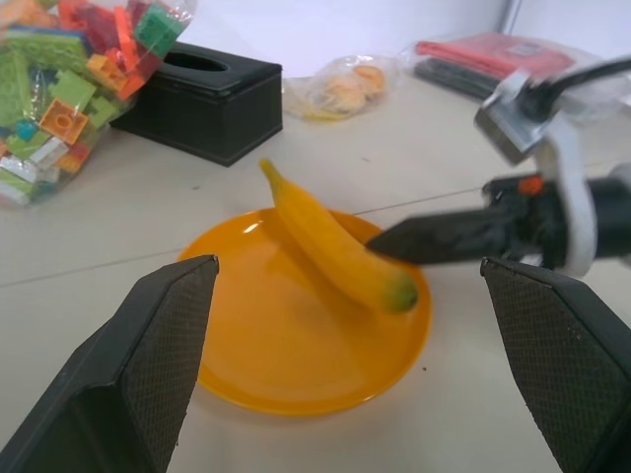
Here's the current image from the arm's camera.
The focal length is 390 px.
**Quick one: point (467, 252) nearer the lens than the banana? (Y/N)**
Y.

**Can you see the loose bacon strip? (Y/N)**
N.

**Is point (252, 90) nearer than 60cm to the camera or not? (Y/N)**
Y.

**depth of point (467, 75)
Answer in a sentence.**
The camera is 64.1cm from point (467, 75).

